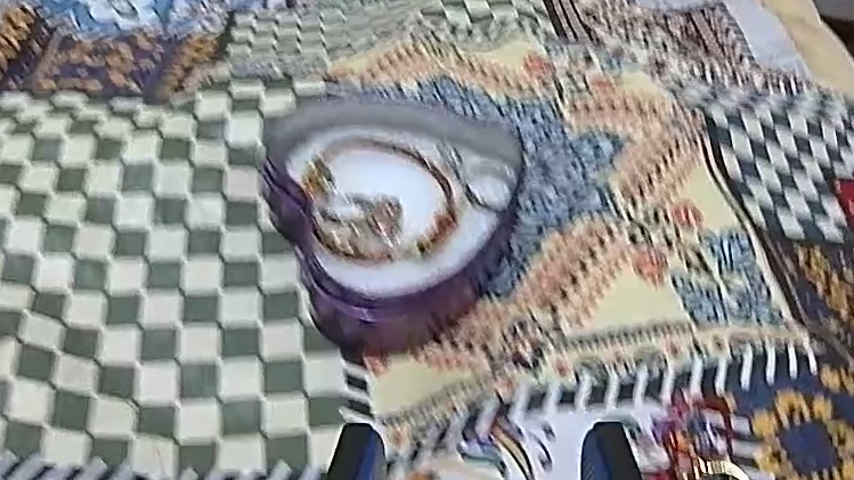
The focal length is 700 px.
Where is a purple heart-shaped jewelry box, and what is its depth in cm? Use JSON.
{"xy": [355, 318], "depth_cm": 23.4}
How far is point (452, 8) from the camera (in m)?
0.399
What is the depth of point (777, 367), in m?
0.227
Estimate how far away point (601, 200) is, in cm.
27.4
